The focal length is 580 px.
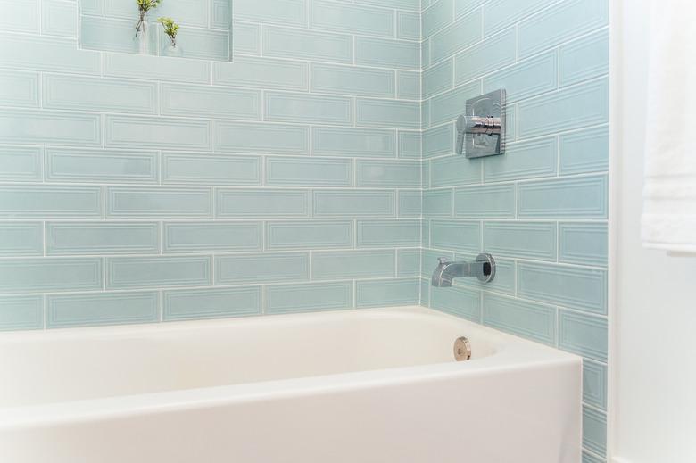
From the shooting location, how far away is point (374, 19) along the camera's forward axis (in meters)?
2.21

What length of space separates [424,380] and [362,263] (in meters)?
0.97

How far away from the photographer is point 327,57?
2145 mm

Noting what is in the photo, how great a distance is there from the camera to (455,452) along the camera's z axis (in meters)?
1.28

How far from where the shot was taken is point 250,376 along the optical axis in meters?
1.96

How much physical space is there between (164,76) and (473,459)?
1.52 metres

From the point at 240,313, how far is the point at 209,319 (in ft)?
0.36

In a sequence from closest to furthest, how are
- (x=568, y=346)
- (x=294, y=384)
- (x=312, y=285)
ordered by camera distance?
(x=294, y=384) → (x=568, y=346) → (x=312, y=285)

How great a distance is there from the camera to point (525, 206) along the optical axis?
1681mm

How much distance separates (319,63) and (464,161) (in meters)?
0.64

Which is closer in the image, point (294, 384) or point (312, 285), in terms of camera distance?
point (294, 384)

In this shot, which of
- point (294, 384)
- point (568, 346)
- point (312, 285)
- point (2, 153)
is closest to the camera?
point (294, 384)

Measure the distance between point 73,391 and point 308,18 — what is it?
1490 mm

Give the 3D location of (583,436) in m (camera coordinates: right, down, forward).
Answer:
(0.58, 0.51, 1.44)

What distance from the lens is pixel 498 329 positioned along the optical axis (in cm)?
181

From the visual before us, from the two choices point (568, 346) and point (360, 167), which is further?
point (360, 167)

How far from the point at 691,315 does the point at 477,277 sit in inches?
30.2

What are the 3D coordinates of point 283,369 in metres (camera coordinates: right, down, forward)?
(-0.22, 0.48, 2.00)

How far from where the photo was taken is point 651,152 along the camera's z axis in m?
1.09

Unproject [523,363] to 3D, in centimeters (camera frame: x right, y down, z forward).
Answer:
(42, 32, 138)

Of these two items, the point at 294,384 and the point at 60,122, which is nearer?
the point at 294,384

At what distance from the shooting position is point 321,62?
84.0 inches

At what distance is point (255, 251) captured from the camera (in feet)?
6.79
